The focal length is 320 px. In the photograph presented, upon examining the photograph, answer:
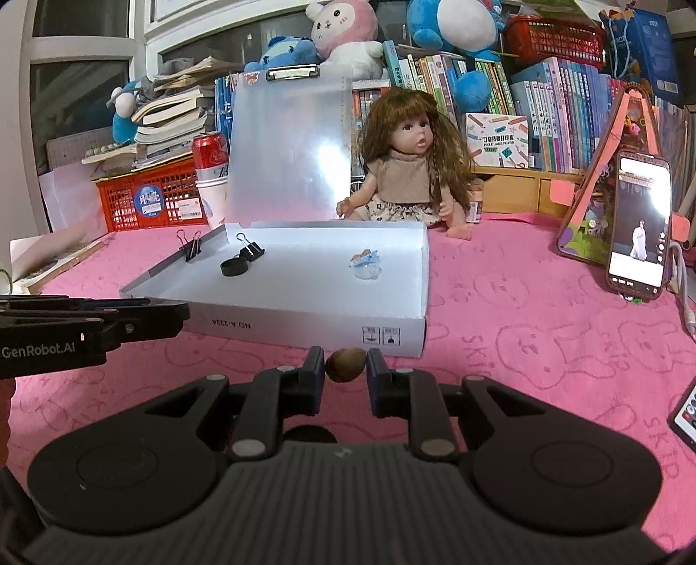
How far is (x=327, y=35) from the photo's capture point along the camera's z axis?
0.550 meters

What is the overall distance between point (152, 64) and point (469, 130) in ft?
3.086

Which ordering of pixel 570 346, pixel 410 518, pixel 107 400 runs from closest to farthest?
pixel 410 518 < pixel 107 400 < pixel 570 346

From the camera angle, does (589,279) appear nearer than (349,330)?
No

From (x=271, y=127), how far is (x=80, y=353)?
53.5 centimetres

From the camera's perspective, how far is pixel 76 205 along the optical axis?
0.595 m

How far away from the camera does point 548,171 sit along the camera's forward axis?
0.495 m

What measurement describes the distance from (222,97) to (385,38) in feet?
1.211

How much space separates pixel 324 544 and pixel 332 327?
0.649 ft

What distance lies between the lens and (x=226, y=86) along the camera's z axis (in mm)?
524

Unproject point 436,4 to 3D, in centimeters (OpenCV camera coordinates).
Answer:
(17.4, -51.3, 43.2)

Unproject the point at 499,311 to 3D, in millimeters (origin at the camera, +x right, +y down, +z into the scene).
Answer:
(145, 32, 277)

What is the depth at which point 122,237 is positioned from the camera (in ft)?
2.042

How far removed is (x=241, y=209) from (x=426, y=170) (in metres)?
0.319

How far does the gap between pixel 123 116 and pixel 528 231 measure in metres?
0.894

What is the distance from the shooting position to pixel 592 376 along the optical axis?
18.3 cm

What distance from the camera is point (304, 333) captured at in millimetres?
240

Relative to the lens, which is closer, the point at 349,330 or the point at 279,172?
the point at 349,330

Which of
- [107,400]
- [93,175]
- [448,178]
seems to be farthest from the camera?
[93,175]

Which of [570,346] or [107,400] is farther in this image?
[570,346]

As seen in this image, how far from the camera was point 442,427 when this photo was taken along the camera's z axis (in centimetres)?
6.3

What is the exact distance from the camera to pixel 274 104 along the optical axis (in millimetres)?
532

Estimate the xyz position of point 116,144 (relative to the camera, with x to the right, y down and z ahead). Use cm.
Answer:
(-57.3, -33.4, 62.0)
